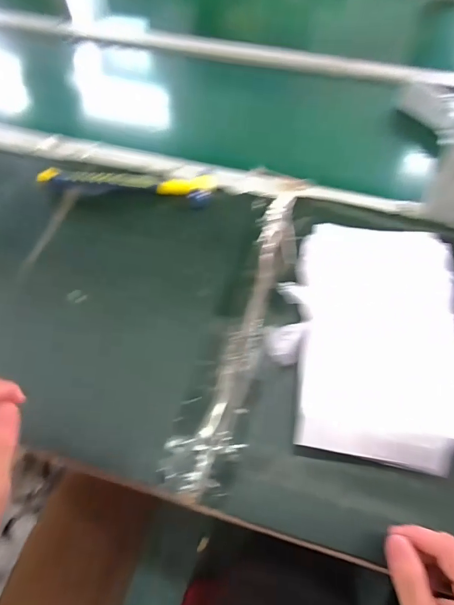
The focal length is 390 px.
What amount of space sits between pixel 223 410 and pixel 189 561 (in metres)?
0.804

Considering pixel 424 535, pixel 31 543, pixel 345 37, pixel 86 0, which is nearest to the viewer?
pixel 424 535

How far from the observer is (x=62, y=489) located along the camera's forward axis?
534 millimetres

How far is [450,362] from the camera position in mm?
387

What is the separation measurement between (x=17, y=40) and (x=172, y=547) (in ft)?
6.393

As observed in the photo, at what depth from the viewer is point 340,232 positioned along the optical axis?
1.459 ft

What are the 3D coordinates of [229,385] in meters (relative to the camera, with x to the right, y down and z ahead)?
(0.003, 0.091, 0.423)

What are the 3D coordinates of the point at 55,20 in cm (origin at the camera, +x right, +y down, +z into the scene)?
(-68.0, -112.1, 161.8)

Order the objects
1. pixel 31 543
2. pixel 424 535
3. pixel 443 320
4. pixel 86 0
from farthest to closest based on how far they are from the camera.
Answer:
pixel 86 0 > pixel 31 543 > pixel 443 320 > pixel 424 535

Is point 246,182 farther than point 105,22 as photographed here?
No

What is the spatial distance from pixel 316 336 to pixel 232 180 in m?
0.281

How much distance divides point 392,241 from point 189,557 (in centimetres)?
95.4

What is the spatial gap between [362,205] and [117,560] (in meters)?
0.821

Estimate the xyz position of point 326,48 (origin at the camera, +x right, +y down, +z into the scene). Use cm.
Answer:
(28.8, -72.7, 114.0)

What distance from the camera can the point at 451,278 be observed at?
41.8 centimetres

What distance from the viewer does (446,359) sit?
38.8 centimetres

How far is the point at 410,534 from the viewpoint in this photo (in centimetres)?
29.5

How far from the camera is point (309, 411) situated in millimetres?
361

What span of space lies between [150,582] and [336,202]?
3.327ft

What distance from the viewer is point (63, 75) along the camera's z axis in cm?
177.9

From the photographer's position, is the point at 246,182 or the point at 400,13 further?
the point at 400,13

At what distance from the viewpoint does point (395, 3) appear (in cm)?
93.0
